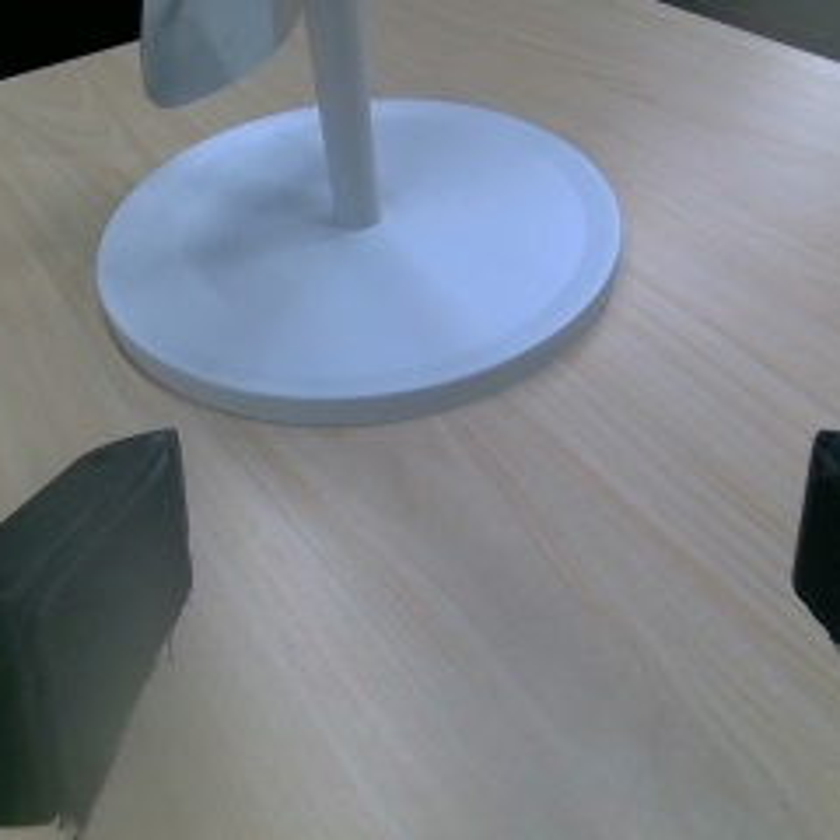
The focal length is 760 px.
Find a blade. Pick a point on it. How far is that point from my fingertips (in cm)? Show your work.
Where the fingertips would meet: pixel (486, 463), depth ≈ 11.2 cm
Blade: pixel (208, 40), depth ≈ 23.0 cm
Forward = object depth − fingertip depth = 23.0 − 11.2 = 11.8 cm
Right of the fingertips ≈ -7.5 cm
Down from the fingertips ≈ -12.1 cm
Distance = √(forward² + right² + down²) = √(11.8² + (-7.5)² + (-12.1)²) = 18.5 cm
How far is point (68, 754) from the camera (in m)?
0.068
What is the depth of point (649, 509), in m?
0.218
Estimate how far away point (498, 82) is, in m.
0.410
